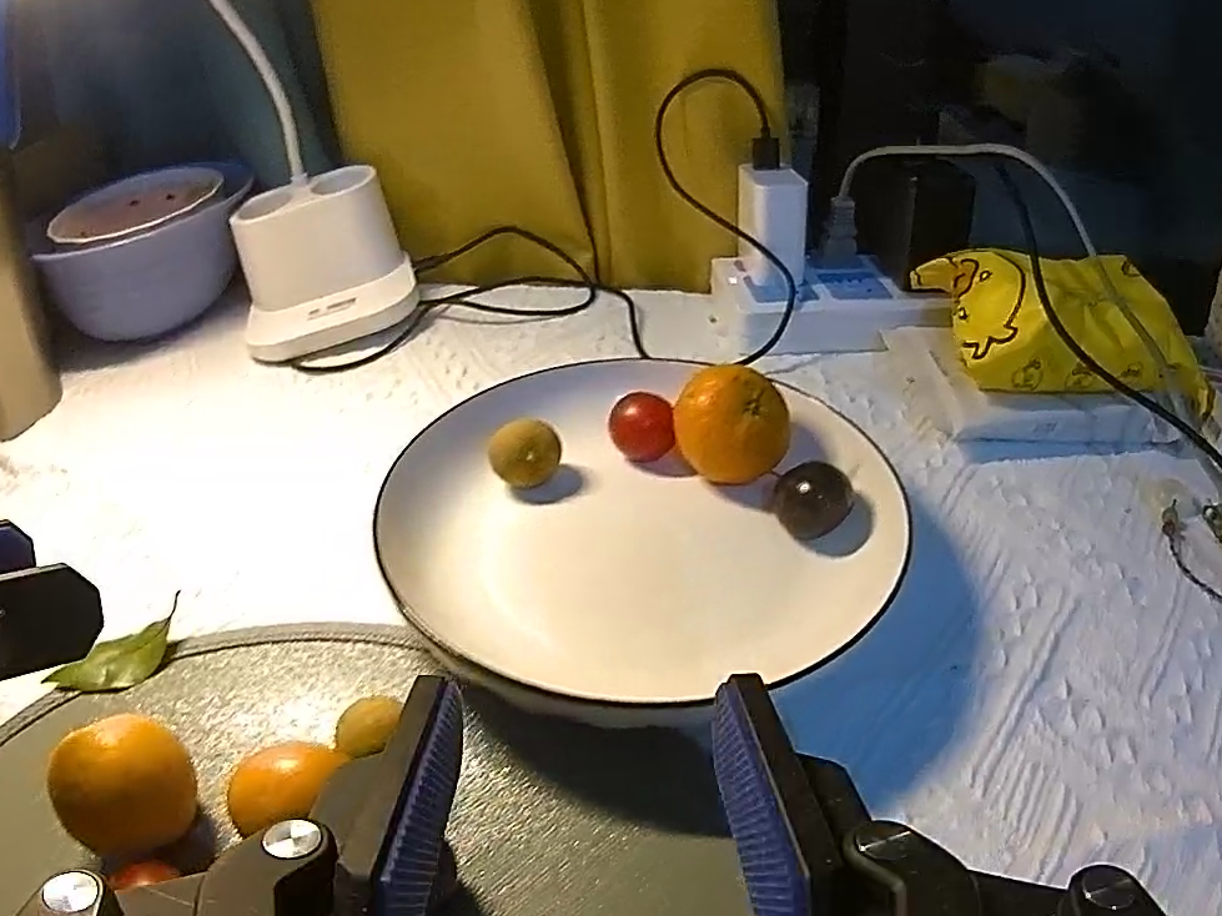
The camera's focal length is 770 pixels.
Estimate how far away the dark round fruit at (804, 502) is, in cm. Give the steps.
Real size ≈ 2.8 cm
Edges: (777, 516), (848, 481)
Size in the image = √((848 - 777)² + (516 - 481)²) = 79 px
Depth = focal length × real size / size in the image = 770 × 2.8 / 79 = 27.3 cm
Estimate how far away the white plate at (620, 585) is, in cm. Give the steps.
Real size ≈ 17.3 cm
Edges: (377, 557), (908, 519)
Size in the image = √((908 - 377)² + (557 - 519)²) = 532 px
Depth = focal length × real size / size in the image = 770 × 17.3 / 532 = 25.0 cm
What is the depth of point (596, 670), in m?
0.23
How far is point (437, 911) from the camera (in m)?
0.17
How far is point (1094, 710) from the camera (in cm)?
20.1
